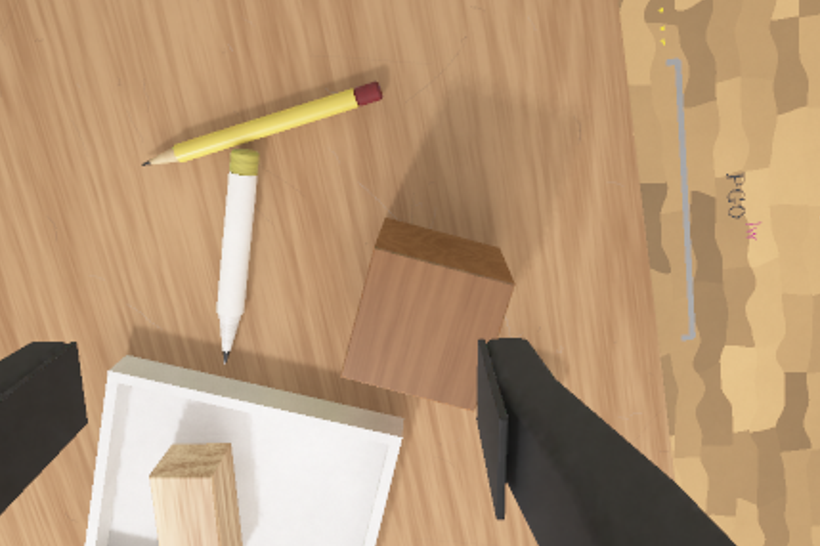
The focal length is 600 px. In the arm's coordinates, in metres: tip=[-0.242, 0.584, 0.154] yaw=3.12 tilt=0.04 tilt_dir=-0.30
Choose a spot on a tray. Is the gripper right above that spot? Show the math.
Tray: pixel (276, 480)
Going straight down, the gripper lands at: (359, 230)
Offset right in the picture ~ -0.044 m
Offset up in the picture ~ -0.125 m
Picture right, in the arm's axes = (cos(yaw), sin(yaw)) = (cos(3.12), sin(3.12)) = (-1.000, 0.022)
Picture up, in the arm's axes = (-sin(yaw), cos(yaw)) = (-0.022, -1.000)
Move = offset right * picture right + offset up * picture up = -0.044 * (-1.000, 0.022) + (-0.125) * (-0.022, -1.000) = (0.047, 0.124) m
Target = tip + move = (-0.242, 0.584) + (0.047, 0.124) = (-0.195, 0.708) m
Length of the move = sqrt(0.047**2 + 0.124**2) = 0.133 m
Lined up (within 0.02 m)? 0.133 >= 0.02, so no
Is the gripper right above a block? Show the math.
Block: pixel (427, 314)
Going straight down, the gripper lands at: (359, 230)
Offset right in the picture ~ 0.030 m
Offset up in the picture ~ -0.019 m
Picture right, in the arm's axes = (cos(yaw), sin(yaw)) = (cos(3.12), sin(3.12)) = (-1.000, 0.022)
Picture up, in the arm's axes = (-sin(yaw), cos(yaw)) = (-0.022, -1.000)
Move = offset right * picture right + offset up * picture up = 0.030 * (-1.000, 0.022) + (-0.019) * (-0.022, -1.000) = (-0.030, 0.020) m
Target = tip + move = (-0.242, 0.584) + (-0.030, 0.020) = (-0.272, 0.604) m
Length of the move = sqrt((-0.030)**2 + 0.020**2) = 0.036 m
Lined up (within 0.02 m)? 0.036 >= 0.02, so no
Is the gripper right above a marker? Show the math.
Marker: pixel (236, 243)
Going straight down, the gripper lands at: (359, 230)
Offset right in the picture ~ -0.053 m
Offset up in the picture ~ -0.003 m
Picture right, in the arm's axes = (cos(yaw), sin(yaw)) = (cos(3.12), sin(3.12)) = (-1.000, 0.022)
Picture up, in the arm's axes = (-sin(yaw), cos(yaw)) = (-0.022, -1.000)
Move = offset right * picture right + offset up * picture up = -0.053 * (-1.000, 0.022) + (-0.003) * (-0.022, -1.000) = (0.053, 0.002) m
Target = tip + move = (-0.242, 0.584) + (0.053, 0.002) = (-0.189, 0.586) m
Length of the move = sqrt(0.053**2 + 0.002**2) = 0.053 m
Lined up (within 0.02 m)? 0.053 >= 0.02, so no
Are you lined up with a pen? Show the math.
Pen: pixel (270, 125)
Going straight down, the gripper lands at: (359, 230)
Offset right in the picture ~ -0.036 m
Offset up in the picture ~ 0.047 m
Picture right, in the arm's axes = (cos(yaw), sin(yaw)) = (cos(3.12), sin(3.12)) = (-1.000, 0.022)
Picture up, in the arm's axes = (-sin(yaw), cos(yaw)) = (-0.022, -1.000)
Move = offset right * picture right + offset up * picture up = -0.036 * (-1.000, 0.022) + 0.047 * (-0.022, -1.000) = (0.035, -0.048) m
Target = tip + move = (-0.242, 0.584) + (0.035, -0.048) = (-0.207, 0.536) m
Length of the move = sqrt(0.035**2 + (-0.048)**2) = 0.059 m
Lined up (within 0.02 m)? 0.059 >= 0.02, so no
